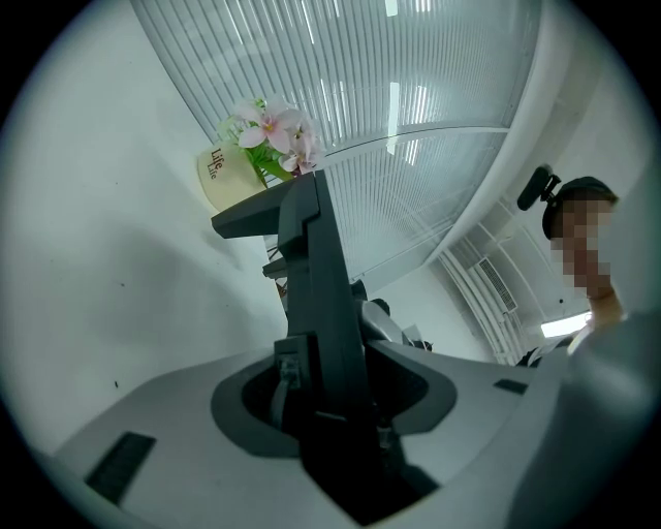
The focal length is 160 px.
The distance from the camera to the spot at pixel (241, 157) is 6.4 inches.
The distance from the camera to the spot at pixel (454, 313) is 78.3 inches.
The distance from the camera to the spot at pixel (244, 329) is 5.8 inches.
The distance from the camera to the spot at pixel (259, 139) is 4.8 inches.
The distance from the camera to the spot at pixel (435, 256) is 83.1 inches.
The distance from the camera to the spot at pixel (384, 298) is 85.9 inches.
